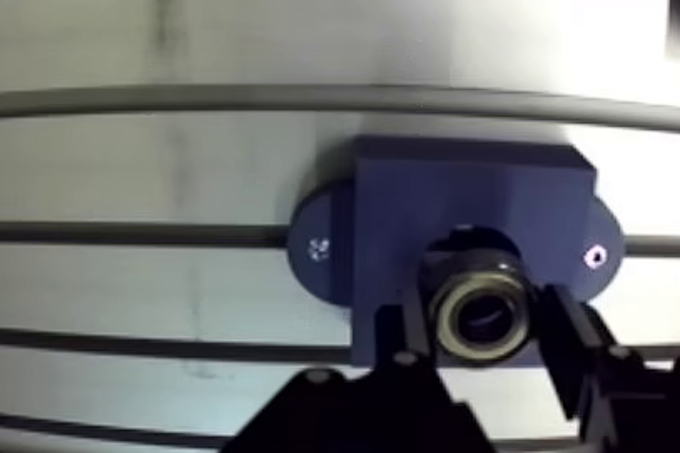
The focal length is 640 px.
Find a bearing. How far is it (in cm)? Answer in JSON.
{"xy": [482, 313], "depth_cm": 17.9}
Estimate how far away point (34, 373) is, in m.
0.250
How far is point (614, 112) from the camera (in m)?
0.212
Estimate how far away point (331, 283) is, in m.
0.218
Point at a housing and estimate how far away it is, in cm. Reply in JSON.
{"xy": [463, 196], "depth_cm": 19.1}
